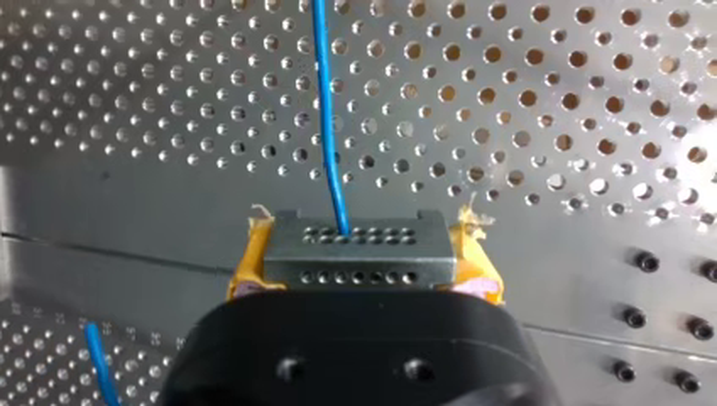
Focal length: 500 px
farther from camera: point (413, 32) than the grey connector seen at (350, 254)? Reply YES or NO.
YES
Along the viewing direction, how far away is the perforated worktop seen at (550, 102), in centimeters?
25.2 cm
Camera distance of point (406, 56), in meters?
0.267 m
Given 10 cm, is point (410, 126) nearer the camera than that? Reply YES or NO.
NO
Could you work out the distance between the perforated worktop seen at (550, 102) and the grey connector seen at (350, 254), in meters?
0.183 m
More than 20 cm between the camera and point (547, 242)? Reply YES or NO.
YES
